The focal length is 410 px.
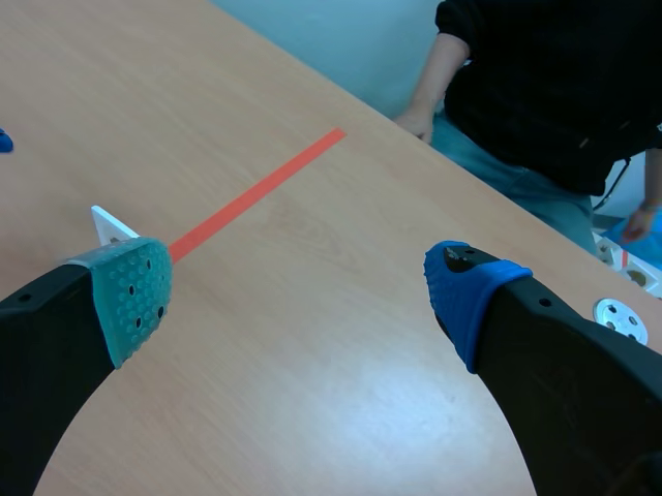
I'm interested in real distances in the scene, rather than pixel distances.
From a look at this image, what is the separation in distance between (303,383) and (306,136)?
0.350m

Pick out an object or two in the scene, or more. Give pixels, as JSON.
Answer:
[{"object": "card", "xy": [112, 225]}]

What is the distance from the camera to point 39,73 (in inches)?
20.31

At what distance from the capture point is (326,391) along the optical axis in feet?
1.256

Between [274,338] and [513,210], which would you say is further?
[513,210]

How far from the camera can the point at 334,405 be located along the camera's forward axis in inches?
14.85

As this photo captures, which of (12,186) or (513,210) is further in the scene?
(513,210)

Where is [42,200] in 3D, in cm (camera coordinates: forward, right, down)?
(41.7, -30.7, -4.7)

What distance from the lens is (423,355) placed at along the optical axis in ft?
1.414

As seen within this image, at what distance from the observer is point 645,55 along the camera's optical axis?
26.06 inches

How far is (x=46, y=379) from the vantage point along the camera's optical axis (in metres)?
0.083

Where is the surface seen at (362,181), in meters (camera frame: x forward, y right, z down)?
(0.559, 0.034, -0.089)

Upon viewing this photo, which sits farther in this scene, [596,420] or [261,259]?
[261,259]

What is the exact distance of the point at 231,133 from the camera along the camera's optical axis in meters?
0.543

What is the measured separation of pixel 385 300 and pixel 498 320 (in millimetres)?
365

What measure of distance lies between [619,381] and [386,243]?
1.456 feet

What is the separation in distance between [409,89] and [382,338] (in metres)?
0.858

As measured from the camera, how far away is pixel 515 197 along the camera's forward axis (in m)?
0.886
